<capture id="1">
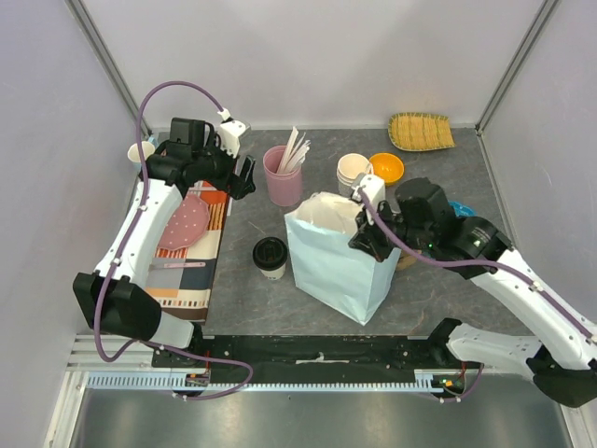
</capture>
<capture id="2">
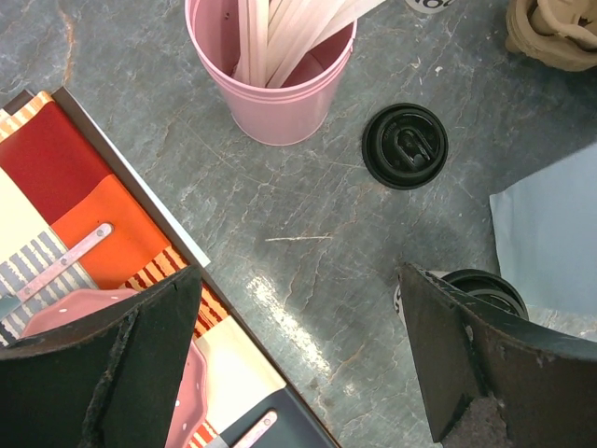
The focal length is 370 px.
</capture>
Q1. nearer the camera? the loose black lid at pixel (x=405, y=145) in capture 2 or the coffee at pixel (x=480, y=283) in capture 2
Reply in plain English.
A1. Weighing the loose black lid at pixel (x=405, y=145) in capture 2 against the coffee at pixel (x=480, y=283) in capture 2 for camera distance, the nearer is the coffee.

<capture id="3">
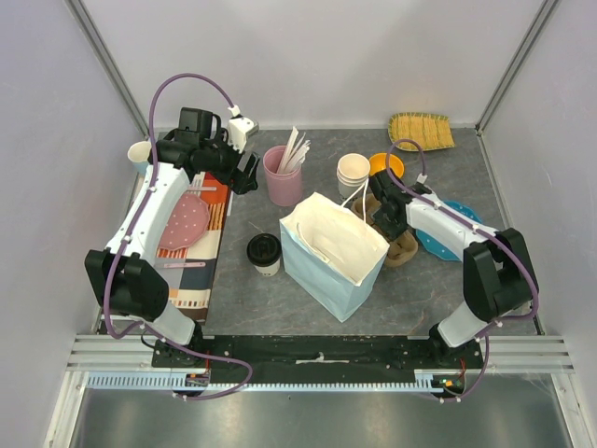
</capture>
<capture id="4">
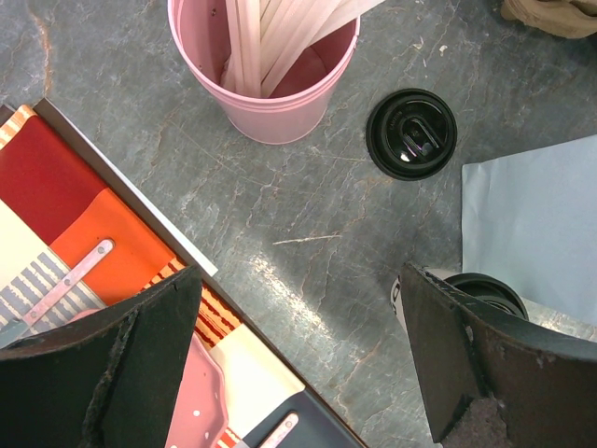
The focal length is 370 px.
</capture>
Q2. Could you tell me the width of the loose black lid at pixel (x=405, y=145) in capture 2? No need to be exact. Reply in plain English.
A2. The estimated width of the loose black lid at pixel (x=405, y=145) in capture 2 is 0.09 meters.

